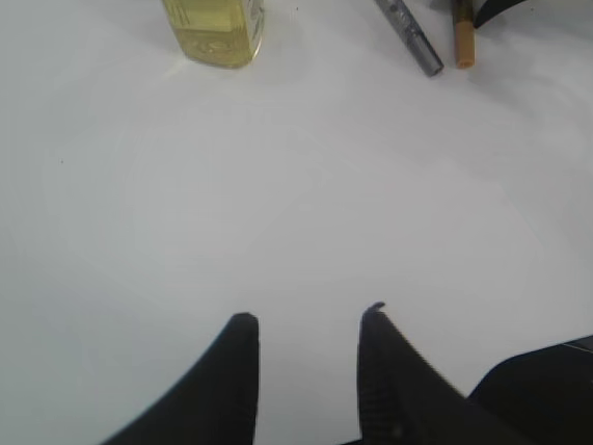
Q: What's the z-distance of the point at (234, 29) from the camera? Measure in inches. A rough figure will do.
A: 13 inches
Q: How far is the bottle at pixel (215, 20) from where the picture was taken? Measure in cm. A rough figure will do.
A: 33 centimeters
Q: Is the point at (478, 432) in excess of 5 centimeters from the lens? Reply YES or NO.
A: YES
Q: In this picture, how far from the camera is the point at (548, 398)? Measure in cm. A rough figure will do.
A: 35 centimeters
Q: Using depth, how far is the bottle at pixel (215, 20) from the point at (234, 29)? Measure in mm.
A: 16 millimeters
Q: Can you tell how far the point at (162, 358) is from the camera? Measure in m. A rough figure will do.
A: 0.34 meters
